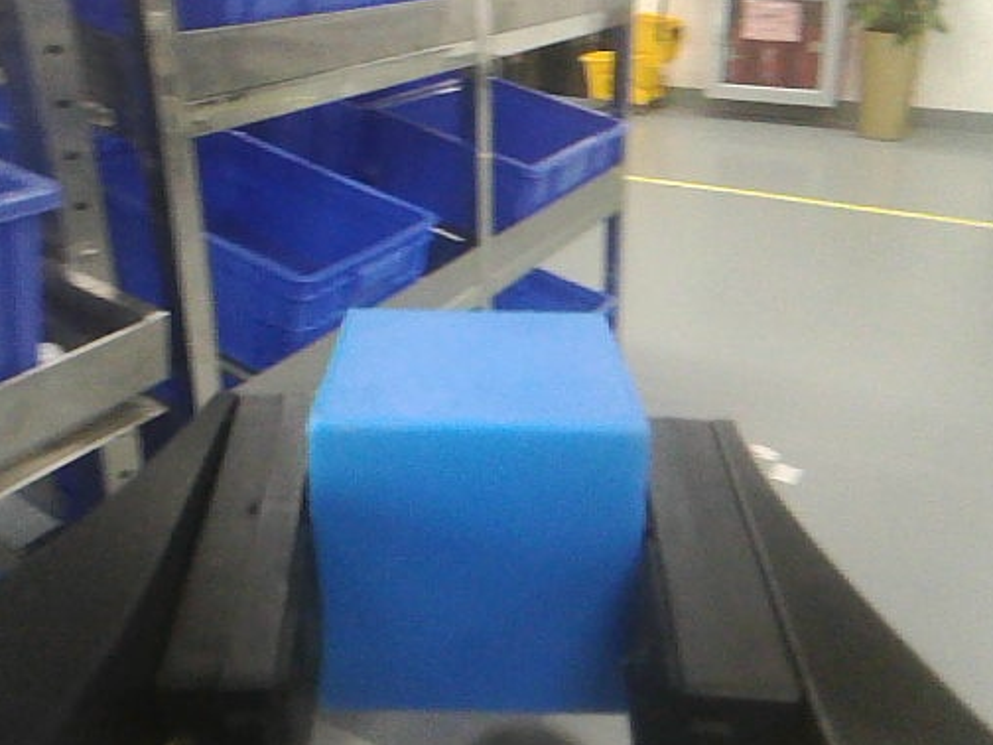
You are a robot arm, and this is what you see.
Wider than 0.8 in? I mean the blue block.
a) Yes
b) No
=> a
